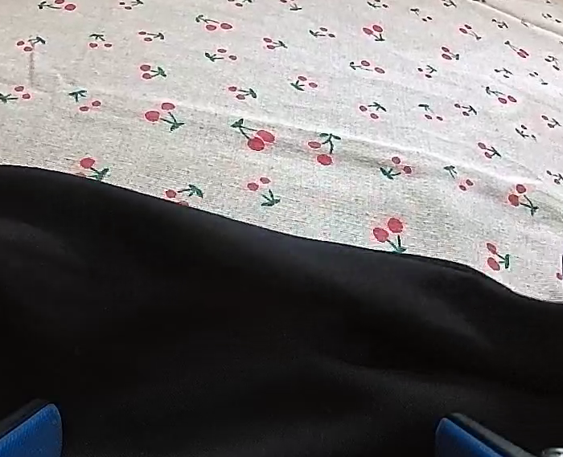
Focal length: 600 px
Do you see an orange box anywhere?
no
Estimate the real-world distance between the cherry-print sheet at (267, 33) and pixel (100, 65).
9.0 cm
